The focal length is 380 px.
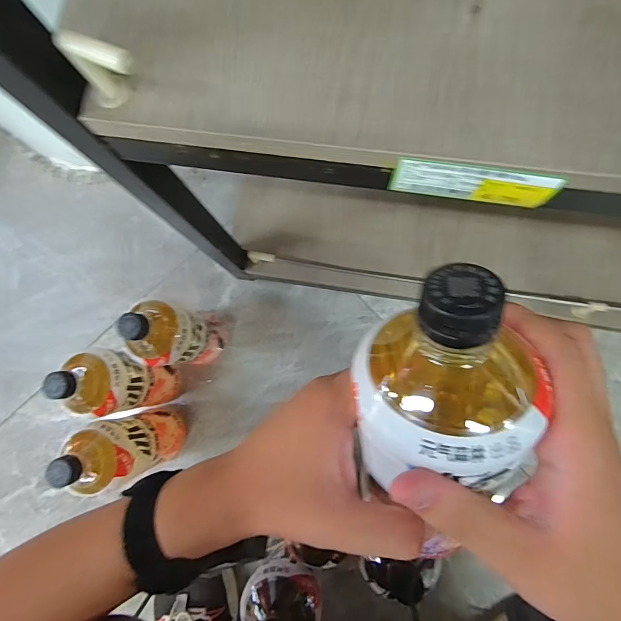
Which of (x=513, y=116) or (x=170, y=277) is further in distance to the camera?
(x=170, y=277)

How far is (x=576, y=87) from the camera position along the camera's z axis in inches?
7.56

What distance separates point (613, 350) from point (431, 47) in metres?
0.561

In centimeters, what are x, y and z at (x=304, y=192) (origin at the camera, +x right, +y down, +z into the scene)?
(-0.9, -17.4, 56.0)

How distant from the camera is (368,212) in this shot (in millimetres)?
557

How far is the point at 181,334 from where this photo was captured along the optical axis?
0.446 metres

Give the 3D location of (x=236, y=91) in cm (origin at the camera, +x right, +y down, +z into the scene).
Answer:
(-4.0, -11.9, 20.7)

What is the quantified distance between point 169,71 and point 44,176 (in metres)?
0.618

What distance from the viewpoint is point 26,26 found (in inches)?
7.02

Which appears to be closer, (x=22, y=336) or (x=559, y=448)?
(x=559, y=448)

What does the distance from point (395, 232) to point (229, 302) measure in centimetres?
28.5

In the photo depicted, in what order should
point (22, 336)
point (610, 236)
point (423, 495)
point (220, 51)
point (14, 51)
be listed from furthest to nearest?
1. point (22, 336)
2. point (610, 236)
3. point (220, 51)
4. point (14, 51)
5. point (423, 495)

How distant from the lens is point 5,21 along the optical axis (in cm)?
16.9

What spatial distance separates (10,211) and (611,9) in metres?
0.844

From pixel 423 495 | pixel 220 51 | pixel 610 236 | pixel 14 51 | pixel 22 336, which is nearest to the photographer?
pixel 423 495

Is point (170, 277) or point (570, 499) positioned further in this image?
point (170, 277)

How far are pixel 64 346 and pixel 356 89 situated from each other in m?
0.623

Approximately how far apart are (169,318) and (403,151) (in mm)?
351

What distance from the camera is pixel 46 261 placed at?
2.122 feet

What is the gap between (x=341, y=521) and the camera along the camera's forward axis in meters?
0.198

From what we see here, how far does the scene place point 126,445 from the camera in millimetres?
442

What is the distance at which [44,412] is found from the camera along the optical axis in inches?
24.01

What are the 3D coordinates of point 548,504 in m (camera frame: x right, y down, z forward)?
(0.101, 0.082, 0.161)
